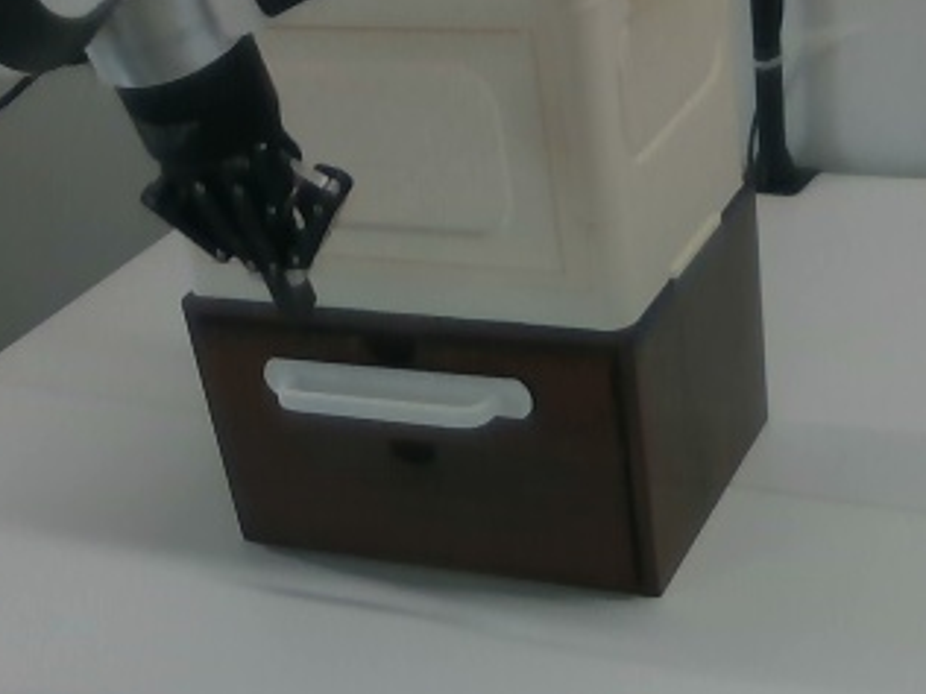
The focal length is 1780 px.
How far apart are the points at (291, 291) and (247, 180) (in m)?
0.086
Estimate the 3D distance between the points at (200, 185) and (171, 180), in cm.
3.7
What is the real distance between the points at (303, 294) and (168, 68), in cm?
17.8
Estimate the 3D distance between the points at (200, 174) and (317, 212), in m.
0.069
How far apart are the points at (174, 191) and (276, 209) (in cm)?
7.0
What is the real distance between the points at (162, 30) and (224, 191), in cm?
12.4
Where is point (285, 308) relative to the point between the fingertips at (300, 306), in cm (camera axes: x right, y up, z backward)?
-0.7, -0.3, 1.0
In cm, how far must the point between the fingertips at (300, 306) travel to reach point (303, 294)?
2.1
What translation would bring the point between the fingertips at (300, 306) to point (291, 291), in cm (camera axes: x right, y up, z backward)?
-0.2, 0.5, 2.1
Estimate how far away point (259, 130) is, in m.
0.919
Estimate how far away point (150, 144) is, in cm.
92.4
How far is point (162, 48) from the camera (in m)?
0.861
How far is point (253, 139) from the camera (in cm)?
91.9
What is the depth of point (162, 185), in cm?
99.1
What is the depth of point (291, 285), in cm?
101.3
